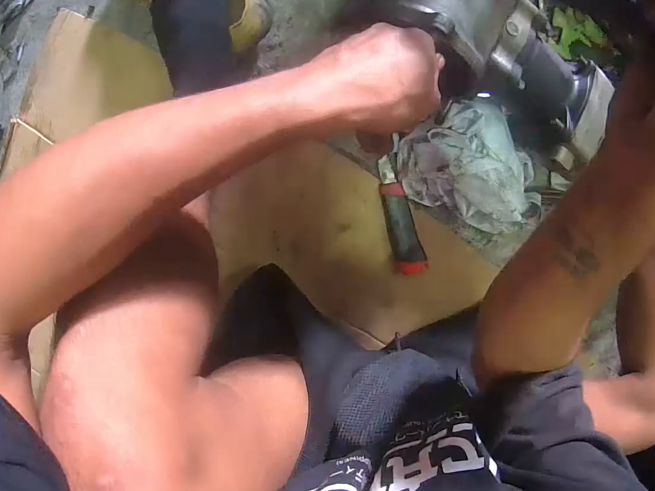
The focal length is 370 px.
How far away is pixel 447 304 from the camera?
508 mm

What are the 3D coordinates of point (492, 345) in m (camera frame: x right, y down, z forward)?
(0.130, 0.078, 0.259)

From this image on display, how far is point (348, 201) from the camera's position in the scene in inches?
18.53

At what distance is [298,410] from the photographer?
28.9 cm

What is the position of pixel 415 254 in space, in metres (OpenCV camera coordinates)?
(0.117, 0.012, 0.478)

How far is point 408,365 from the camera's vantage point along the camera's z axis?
1.311 ft

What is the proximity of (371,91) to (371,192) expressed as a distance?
0.914 ft

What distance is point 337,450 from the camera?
0.301 metres

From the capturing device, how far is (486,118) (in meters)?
0.395

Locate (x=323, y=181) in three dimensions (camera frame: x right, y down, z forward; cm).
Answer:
(-0.5, -8.3, 46.4)

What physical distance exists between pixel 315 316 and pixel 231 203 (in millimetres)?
182

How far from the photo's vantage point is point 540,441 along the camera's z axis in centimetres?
19.6

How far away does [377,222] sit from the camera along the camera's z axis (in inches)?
18.74

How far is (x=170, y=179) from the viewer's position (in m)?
0.146
